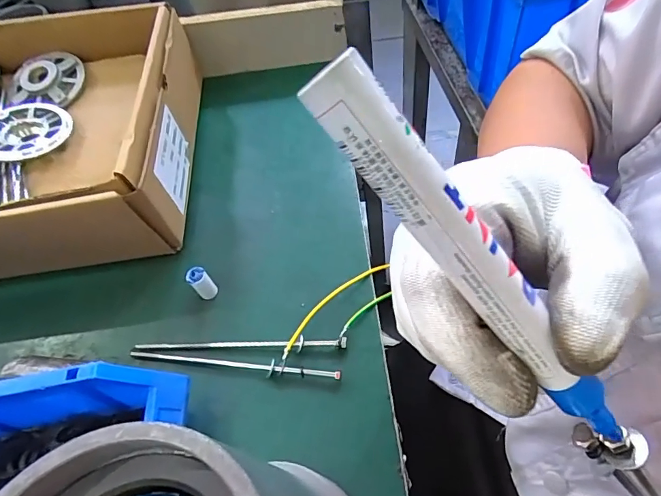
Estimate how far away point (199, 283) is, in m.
0.338
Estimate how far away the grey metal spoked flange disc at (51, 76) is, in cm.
43.9
